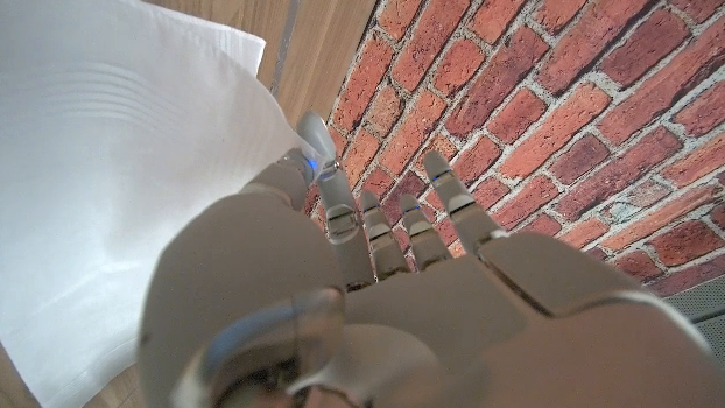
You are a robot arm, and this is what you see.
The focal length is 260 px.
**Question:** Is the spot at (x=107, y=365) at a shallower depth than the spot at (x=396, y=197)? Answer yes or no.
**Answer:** Yes.

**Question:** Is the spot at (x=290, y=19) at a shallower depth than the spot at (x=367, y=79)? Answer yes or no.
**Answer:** Yes.

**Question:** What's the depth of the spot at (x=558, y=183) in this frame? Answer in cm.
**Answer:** Roughly 51.7 cm.

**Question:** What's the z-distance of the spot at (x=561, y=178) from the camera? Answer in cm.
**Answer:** Roughly 51.0 cm.

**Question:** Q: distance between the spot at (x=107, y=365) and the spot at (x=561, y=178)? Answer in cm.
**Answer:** Roughly 75.9 cm.

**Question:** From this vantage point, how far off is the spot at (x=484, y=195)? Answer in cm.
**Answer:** Roughly 57.0 cm.

